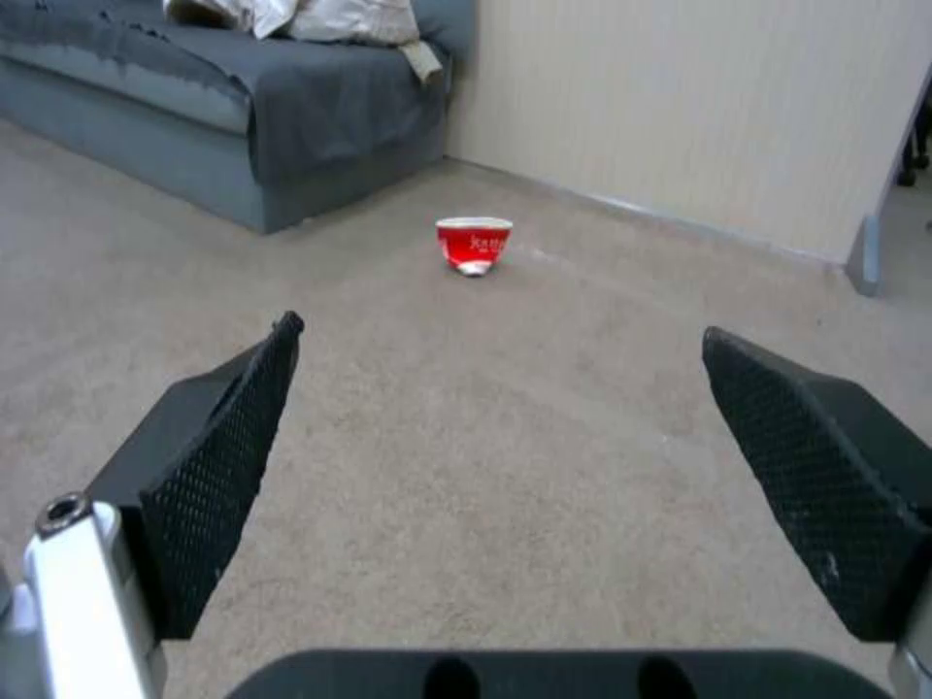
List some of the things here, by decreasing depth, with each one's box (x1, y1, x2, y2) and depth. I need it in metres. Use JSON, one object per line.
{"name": "beige partition panel", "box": [449, 0, 932, 262], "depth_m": 1.154}
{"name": "dark gray blanket", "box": [0, 0, 444, 183], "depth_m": 1.022}
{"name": "red paper bowl", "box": [436, 217, 513, 277], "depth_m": 0.977}
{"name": "gray sofa", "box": [0, 0, 472, 232], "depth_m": 0.947}

